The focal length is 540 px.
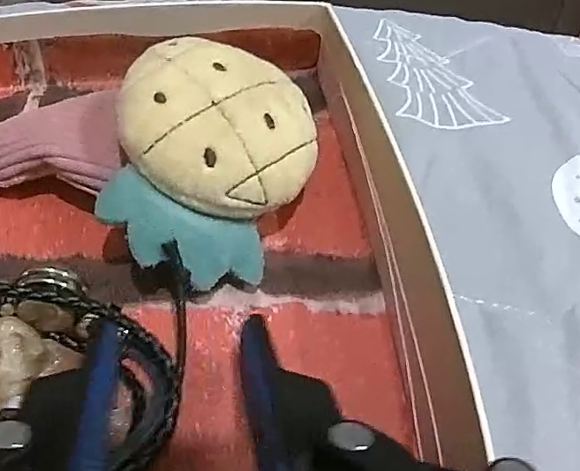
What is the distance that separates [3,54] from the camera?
19.1 cm

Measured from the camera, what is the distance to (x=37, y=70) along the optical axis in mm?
199

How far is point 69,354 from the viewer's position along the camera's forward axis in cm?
11.5

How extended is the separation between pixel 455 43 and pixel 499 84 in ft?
0.112

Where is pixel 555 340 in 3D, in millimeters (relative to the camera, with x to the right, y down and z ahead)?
(86, 33, 157)

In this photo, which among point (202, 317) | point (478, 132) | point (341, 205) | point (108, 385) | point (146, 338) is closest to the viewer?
point (108, 385)

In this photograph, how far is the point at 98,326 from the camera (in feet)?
0.373

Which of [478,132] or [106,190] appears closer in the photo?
[106,190]

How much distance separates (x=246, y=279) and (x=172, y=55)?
0.226 ft

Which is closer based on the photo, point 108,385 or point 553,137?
point 108,385

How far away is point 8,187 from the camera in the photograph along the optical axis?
168 millimetres

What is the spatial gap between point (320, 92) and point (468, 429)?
5.81 inches

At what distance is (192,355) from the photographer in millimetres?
142

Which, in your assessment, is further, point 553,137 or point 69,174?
point 553,137

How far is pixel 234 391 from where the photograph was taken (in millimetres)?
137

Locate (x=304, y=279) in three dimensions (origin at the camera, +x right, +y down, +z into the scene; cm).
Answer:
(0.4, 1.3, 16.1)

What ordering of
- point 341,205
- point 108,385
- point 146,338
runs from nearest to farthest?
point 108,385, point 146,338, point 341,205

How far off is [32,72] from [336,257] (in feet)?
0.472

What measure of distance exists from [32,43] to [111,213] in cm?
10.6

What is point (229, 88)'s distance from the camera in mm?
148

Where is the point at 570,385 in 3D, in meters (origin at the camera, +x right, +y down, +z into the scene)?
(0.088, 0.046, 0.148)

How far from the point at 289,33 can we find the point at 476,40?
0.385ft

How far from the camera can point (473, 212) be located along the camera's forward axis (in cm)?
18.6
